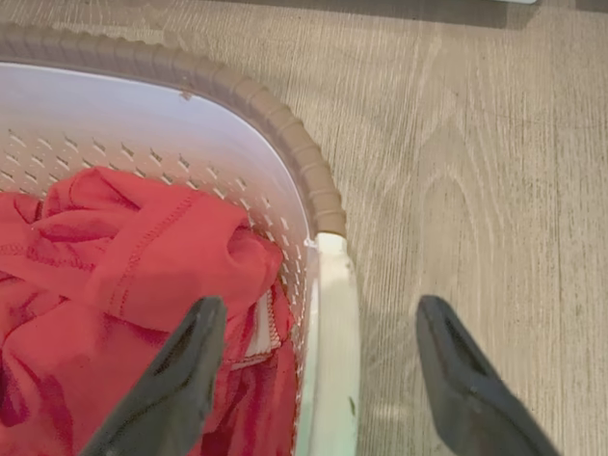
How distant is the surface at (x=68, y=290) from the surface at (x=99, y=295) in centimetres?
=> 2 cm
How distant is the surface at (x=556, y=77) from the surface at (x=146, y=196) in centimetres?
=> 28 cm
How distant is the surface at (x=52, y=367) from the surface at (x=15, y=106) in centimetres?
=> 11 cm
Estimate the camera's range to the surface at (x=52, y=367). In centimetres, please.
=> 20 cm
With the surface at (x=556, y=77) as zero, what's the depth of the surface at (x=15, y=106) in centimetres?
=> -14 cm
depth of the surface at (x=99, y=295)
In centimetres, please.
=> 19 cm
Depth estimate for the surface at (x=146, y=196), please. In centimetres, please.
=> 20 cm
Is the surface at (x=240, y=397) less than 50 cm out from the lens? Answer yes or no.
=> yes
